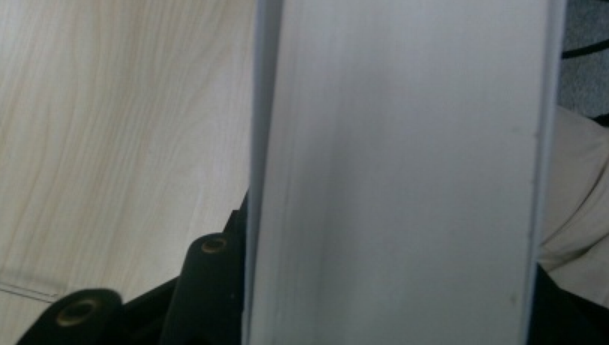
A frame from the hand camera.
point <327, 183> depth from viewpoint (inches) ... 2.4
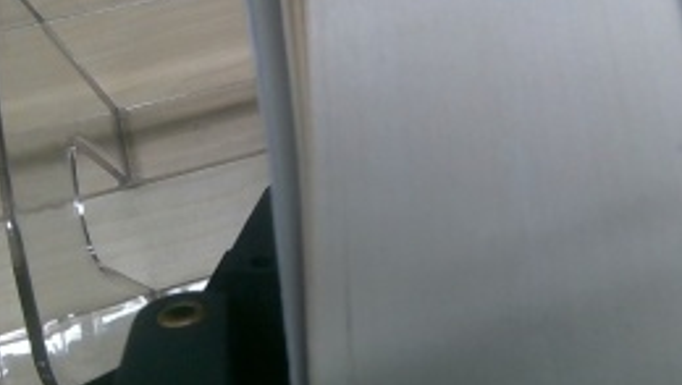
point <177, 53> depth from viewpoint (inches) ... 12.4
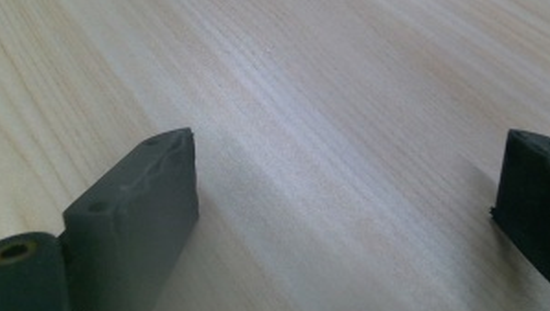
point <488, 13> depth from viewpoint (inches) ... 5.0
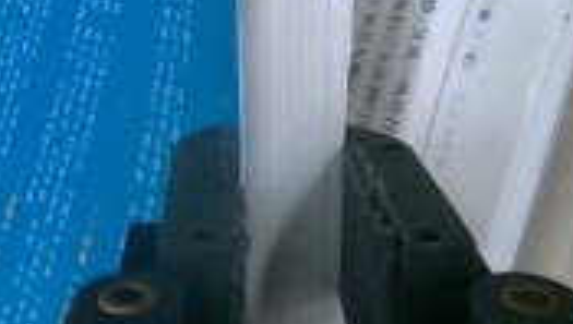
point <260, 21> depth from viewpoint (inches) ... 3.8
